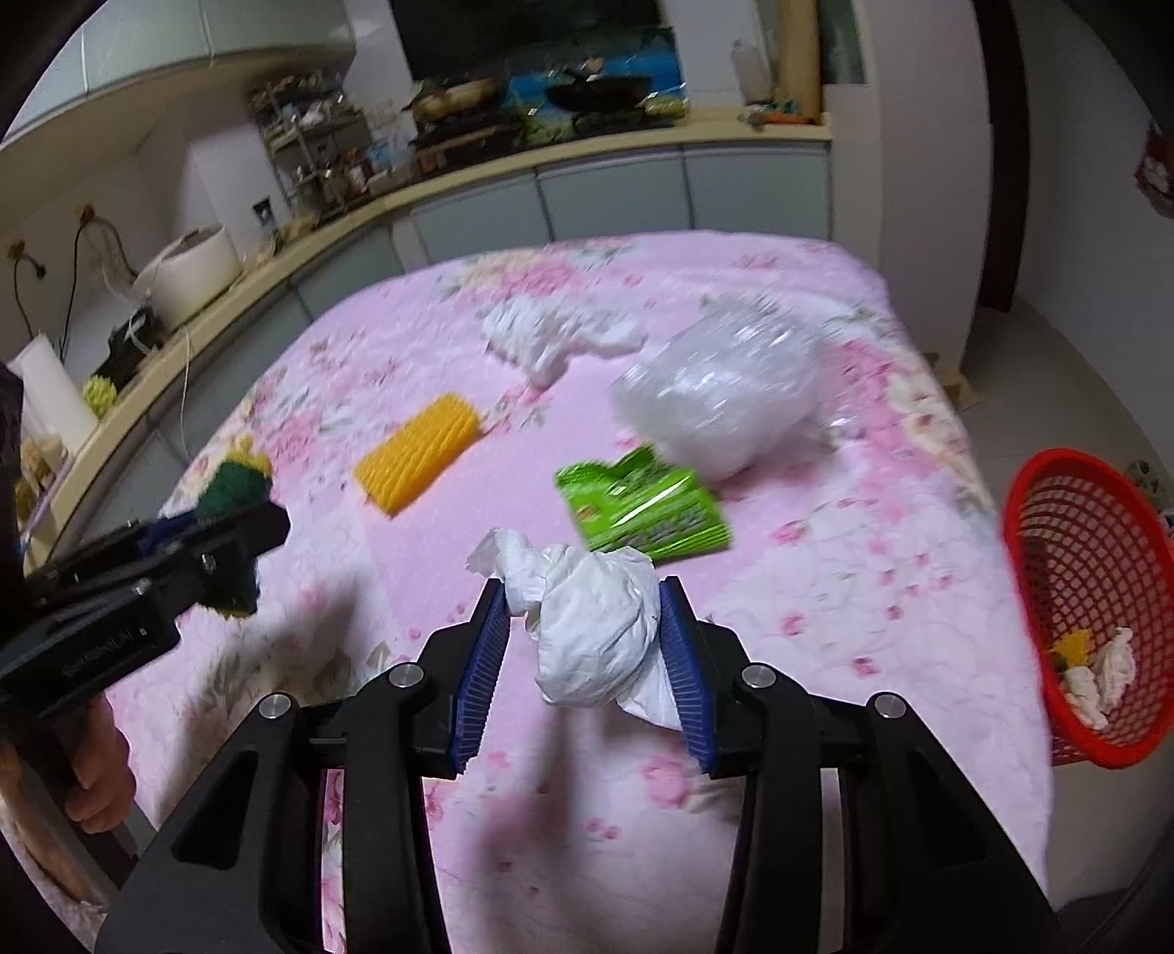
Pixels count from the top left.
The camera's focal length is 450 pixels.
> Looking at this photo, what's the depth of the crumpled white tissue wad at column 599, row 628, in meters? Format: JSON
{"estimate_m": 0.100}
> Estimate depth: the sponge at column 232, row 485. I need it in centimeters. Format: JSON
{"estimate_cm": 13.3}
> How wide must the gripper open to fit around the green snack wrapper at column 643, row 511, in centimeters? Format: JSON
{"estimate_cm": 5.4}
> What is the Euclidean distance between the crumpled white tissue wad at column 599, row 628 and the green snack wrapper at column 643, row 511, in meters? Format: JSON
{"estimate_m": 0.075}
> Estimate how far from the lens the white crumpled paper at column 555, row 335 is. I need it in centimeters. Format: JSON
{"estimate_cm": 28.2}
